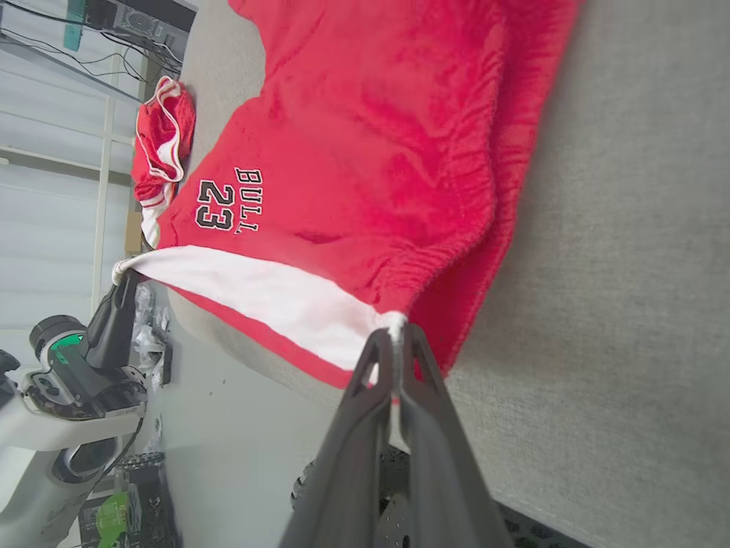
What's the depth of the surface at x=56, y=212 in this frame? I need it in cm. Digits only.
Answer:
205.6
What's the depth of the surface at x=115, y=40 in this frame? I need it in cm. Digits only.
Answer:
116.2
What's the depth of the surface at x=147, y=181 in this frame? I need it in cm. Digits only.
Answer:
48.9
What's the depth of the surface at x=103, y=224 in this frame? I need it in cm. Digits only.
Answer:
219.9
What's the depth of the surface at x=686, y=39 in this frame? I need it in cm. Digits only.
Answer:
9.2
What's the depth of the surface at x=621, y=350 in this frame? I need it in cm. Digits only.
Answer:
10.4
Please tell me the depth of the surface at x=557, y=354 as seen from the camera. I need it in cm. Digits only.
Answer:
11.8
